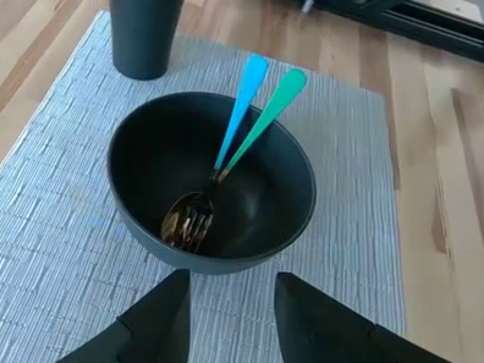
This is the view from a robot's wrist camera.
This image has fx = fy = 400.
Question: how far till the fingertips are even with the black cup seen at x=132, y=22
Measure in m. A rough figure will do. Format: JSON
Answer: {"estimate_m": 0.31}

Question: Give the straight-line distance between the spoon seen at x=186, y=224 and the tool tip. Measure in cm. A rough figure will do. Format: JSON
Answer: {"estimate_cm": 21}

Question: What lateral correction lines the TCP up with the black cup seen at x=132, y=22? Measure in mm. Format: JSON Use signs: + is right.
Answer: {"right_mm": -79}

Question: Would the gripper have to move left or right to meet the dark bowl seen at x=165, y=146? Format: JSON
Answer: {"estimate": "left"}

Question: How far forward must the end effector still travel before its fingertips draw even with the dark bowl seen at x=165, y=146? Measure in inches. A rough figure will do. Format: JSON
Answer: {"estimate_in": 10}

